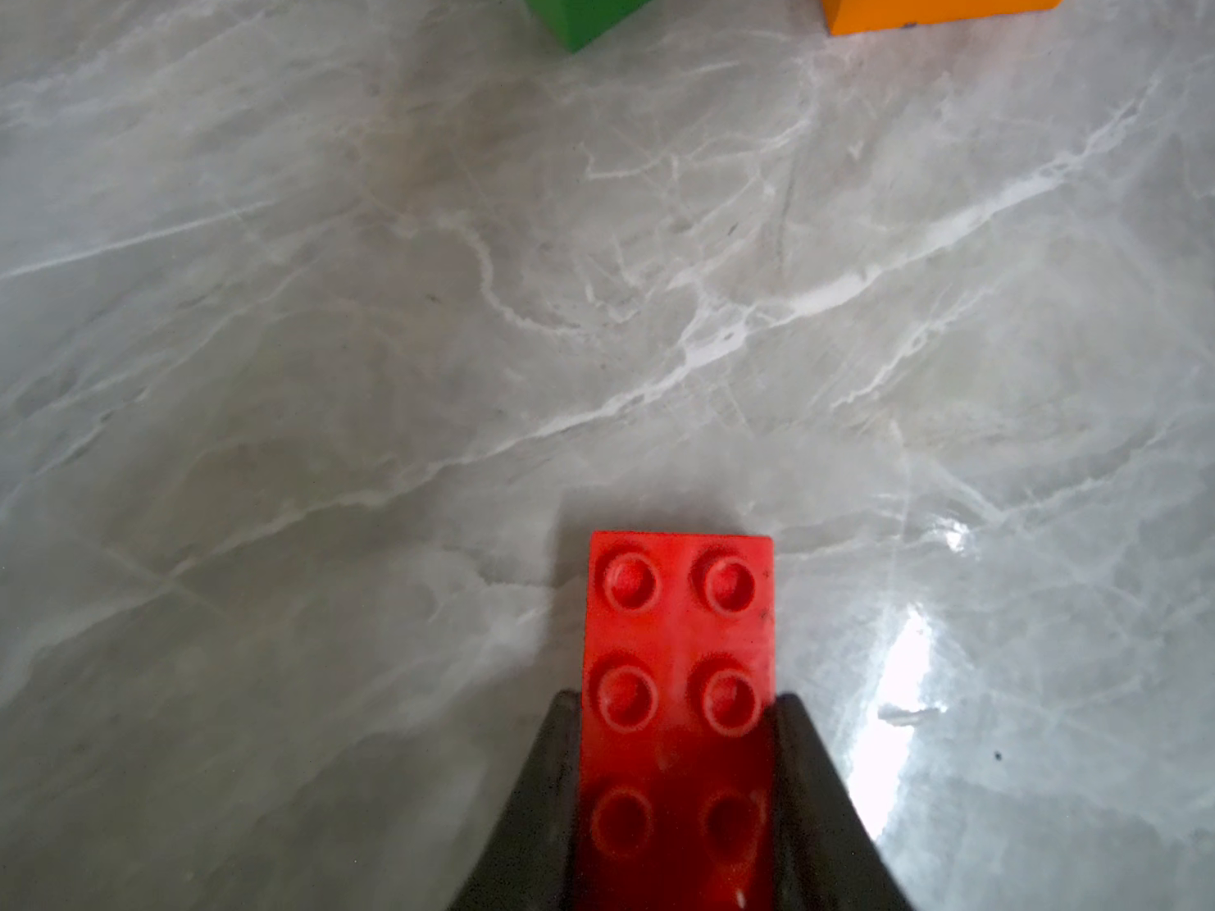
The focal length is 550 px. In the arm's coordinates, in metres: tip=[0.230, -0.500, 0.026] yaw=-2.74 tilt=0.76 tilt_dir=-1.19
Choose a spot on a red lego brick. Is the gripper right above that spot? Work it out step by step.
Red lego brick: pixel (680, 608)
Spot straight below the gripper: (674, 728)
Gap right in the image ≈ 0.001 m
Gap up in the image ≈ 0.018 m
Image right, in the arm's axes = (cos(yaw), sin(yaw)) = (cos(-2.74), sin(-2.74)) = (-0.920, -0.391)
Image up, in the arm's axes = (-sin(yaw), cos(yaw)) = (0.391, -0.920)
Move = gap right × image right + gap up × image up = 0.001 × (-0.920, -0.391) + 0.018 × (0.391, -0.920) = (0.006, -0.017) m
Goal = tip + move = (0.230, -0.500) + (0.006, -0.017) = (0.236, -0.517) m
Length of the move = √(0.006² + (-0.017)²) = 0.018 m
Lined up (within 0.02 m)? 0.018 < 0.02, so yes
